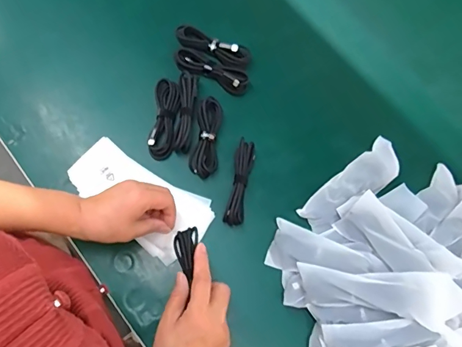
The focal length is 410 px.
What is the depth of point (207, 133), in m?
0.55
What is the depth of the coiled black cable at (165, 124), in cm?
56.9
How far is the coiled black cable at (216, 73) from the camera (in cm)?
58.6
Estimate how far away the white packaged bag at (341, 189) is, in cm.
53.8
